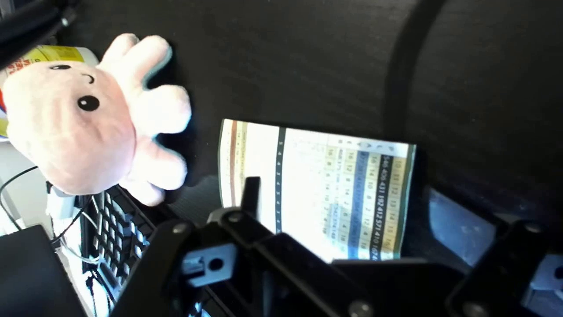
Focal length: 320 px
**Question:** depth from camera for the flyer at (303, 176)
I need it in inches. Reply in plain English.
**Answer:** The flyer at (303, 176) has a depth from the camera of 7.7in.

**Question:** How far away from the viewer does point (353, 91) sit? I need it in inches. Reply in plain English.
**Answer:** Measured from the camera, point (353, 91) is 6.8in away.

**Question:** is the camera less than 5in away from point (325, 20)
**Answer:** No

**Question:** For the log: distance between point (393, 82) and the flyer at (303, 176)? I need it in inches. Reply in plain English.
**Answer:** The vector from point (393, 82) to the flyer at (303, 176) has a length of 2.9in.

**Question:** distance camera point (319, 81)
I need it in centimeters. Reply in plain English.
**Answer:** The estimated depth of point (319, 81) from the camera is 18.7cm.

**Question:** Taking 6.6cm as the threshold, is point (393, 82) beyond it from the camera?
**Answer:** Yes

